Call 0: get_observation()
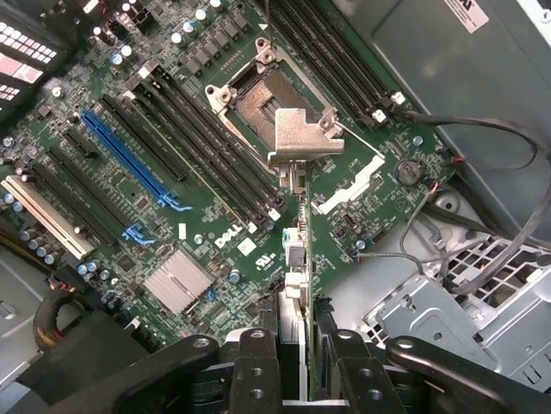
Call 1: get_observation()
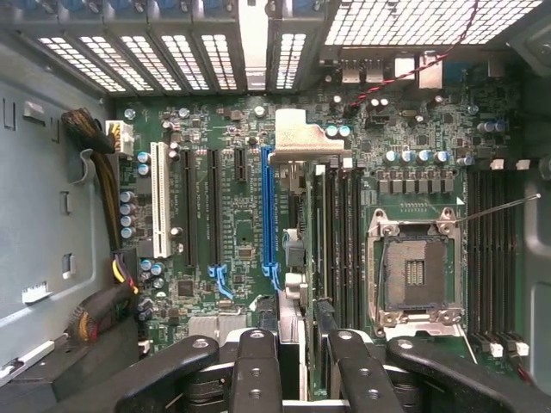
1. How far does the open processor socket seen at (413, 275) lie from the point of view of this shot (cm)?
Around 27.0 cm.
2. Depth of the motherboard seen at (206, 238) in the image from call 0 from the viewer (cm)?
Around 29.3 cm.
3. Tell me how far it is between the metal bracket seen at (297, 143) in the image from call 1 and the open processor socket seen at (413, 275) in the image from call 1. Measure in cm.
Around 19.1 cm.
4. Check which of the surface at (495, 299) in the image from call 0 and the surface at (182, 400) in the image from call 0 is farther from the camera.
The surface at (495, 299) in the image from call 0.
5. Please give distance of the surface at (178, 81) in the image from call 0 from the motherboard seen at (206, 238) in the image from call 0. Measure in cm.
Around 13.1 cm.
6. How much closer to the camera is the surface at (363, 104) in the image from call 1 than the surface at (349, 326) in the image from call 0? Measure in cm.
6.1 cm.
